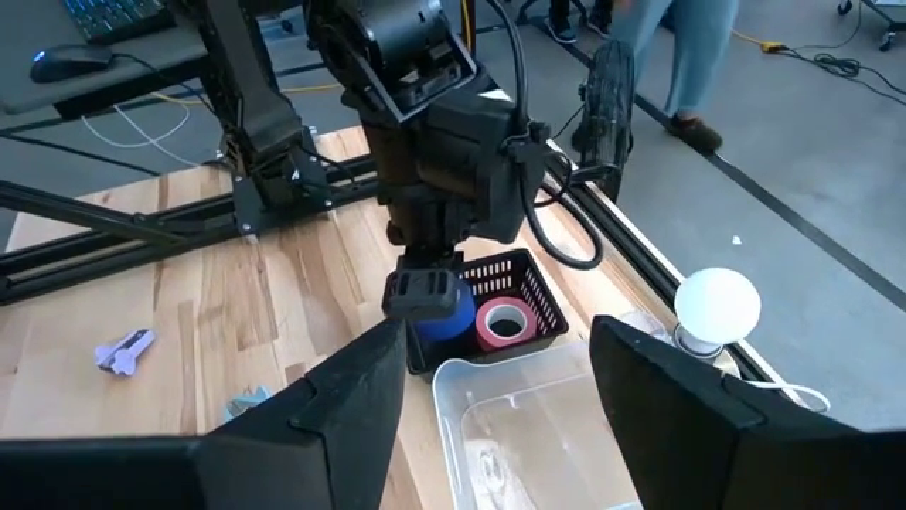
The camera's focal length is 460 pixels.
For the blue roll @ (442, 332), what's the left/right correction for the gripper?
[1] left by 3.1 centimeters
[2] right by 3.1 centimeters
1
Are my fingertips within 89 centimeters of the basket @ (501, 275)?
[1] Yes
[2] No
1
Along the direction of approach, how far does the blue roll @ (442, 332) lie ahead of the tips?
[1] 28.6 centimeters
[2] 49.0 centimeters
1
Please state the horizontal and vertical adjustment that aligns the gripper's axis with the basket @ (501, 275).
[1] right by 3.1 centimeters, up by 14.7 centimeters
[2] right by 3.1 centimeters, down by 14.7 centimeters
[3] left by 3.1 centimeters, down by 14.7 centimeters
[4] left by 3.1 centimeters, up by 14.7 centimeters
2
